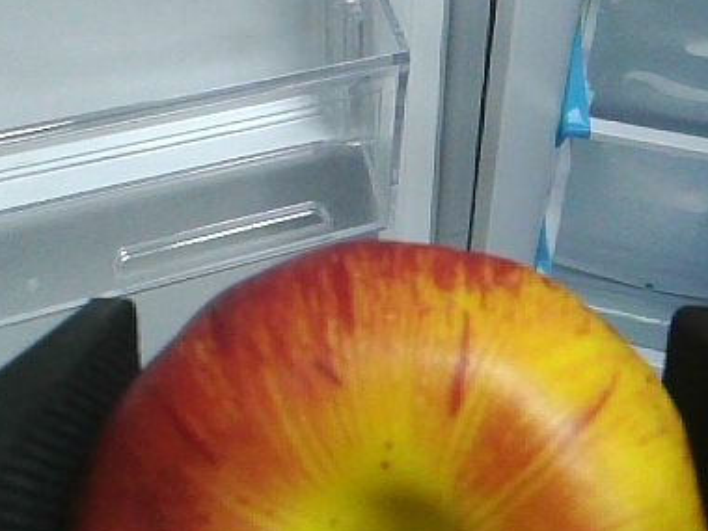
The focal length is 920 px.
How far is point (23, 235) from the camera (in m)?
0.344
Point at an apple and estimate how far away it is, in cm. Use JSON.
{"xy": [386, 429], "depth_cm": 9.2}
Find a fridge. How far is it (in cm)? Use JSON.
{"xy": [619, 6], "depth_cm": 98.0}
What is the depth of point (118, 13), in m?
0.348
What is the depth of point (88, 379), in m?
0.100
